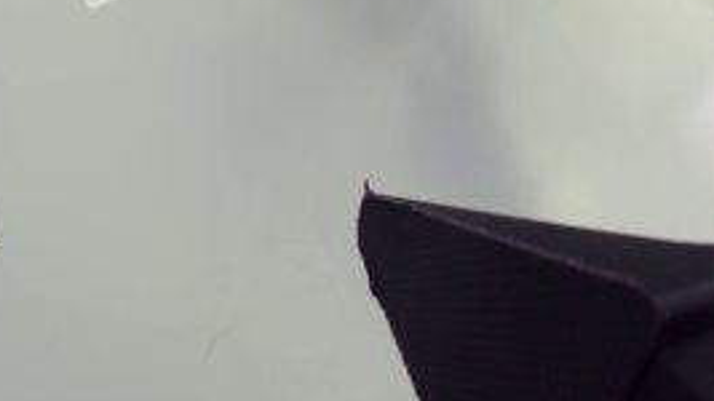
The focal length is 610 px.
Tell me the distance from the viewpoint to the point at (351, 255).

Depth: 27.2 cm.

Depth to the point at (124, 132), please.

Its depth is about 26.3 cm.

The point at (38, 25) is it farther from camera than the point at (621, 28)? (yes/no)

no

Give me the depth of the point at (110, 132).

Around 26.1 cm.

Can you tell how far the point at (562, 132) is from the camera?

32.6 cm or so.

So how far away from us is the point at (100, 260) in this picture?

Maybe 24.1 cm.

